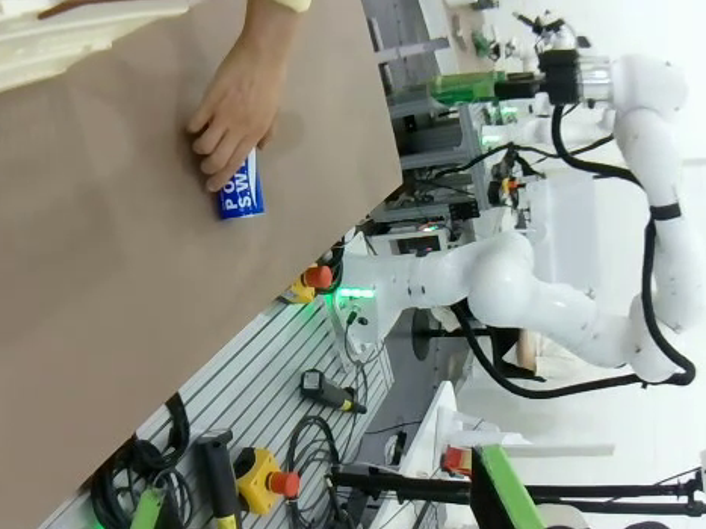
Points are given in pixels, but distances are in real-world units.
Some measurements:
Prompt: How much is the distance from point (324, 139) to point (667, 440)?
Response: 118.2 in.

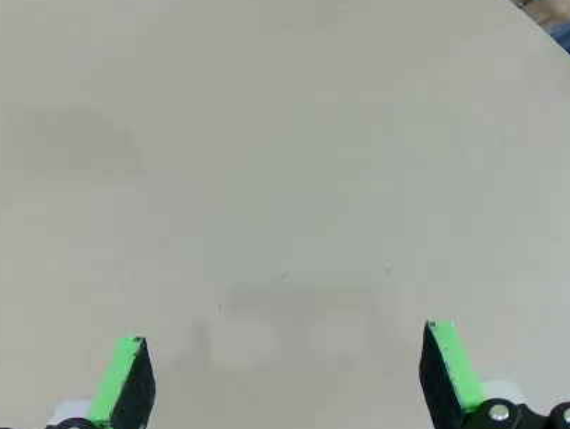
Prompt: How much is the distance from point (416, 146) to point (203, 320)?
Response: 5.9 in.

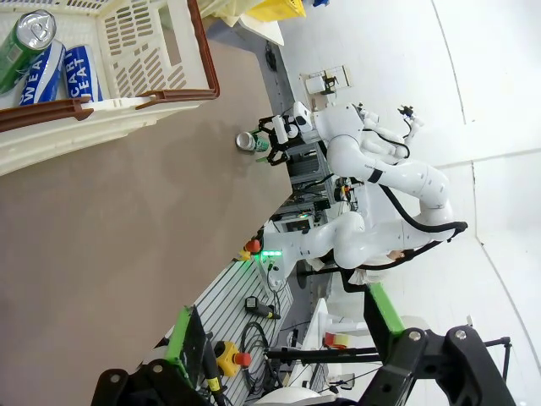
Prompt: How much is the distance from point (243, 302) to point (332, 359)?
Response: 14.4 in.

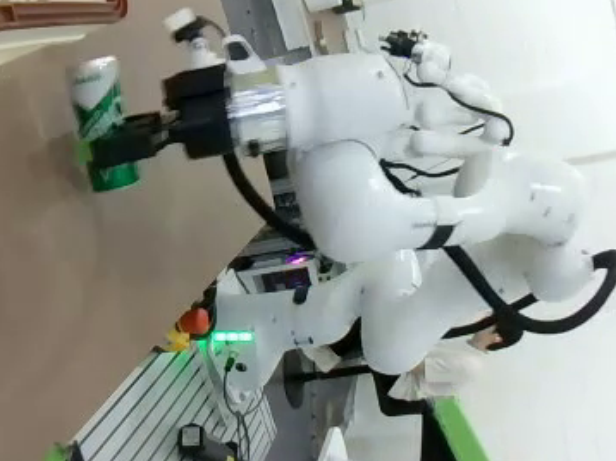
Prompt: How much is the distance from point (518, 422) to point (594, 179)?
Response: 78.8 in.

